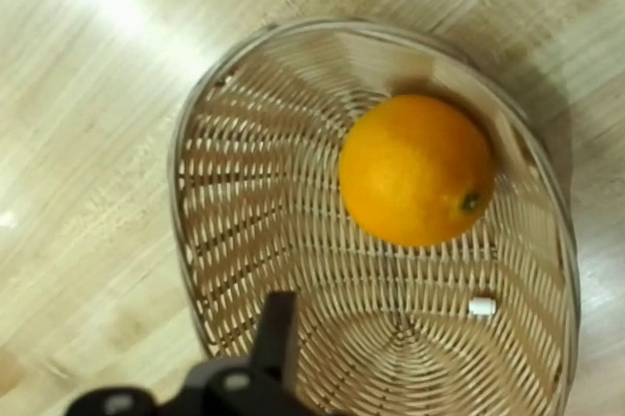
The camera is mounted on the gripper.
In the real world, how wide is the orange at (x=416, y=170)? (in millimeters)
56 mm wide.
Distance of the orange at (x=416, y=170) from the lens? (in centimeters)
The camera is 21.6 cm from the orange at (x=416, y=170).
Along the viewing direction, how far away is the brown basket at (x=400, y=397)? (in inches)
I'd estimate 12.6 in.
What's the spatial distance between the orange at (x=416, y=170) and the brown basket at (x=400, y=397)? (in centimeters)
Roughly 14.5 cm in a straight line.
